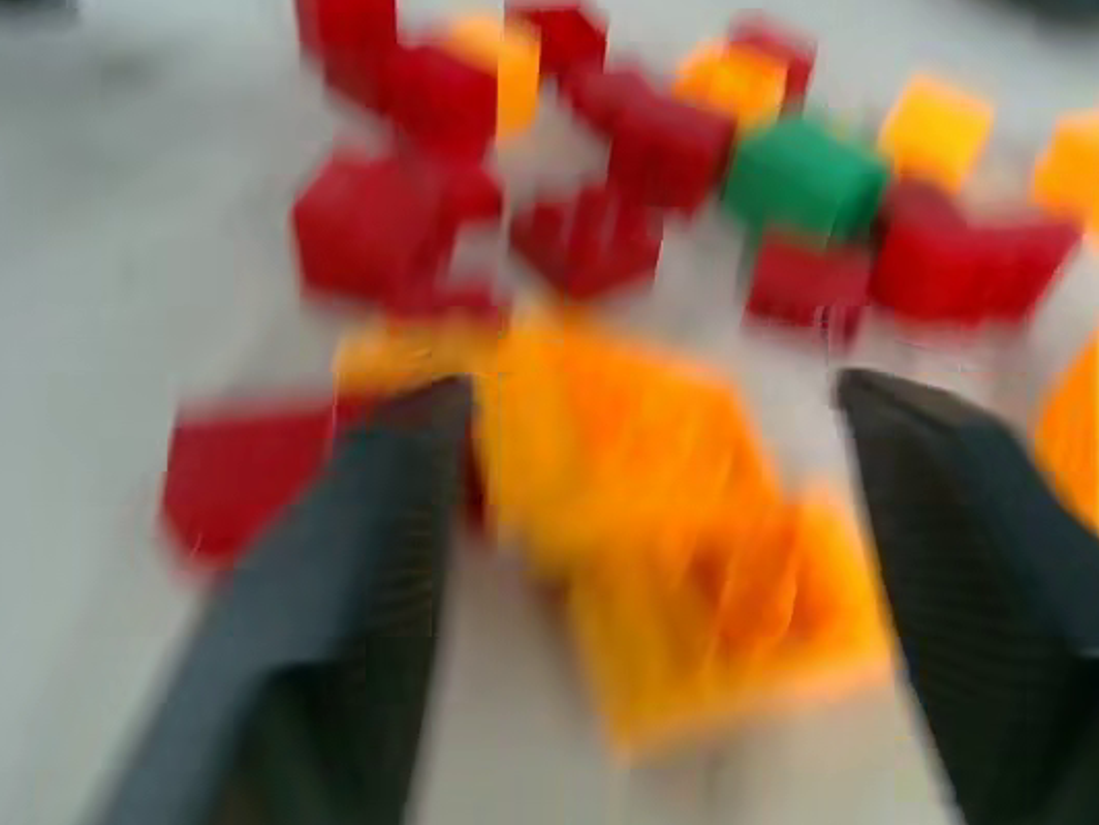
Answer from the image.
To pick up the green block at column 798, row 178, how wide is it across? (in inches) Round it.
Approximately 2in.
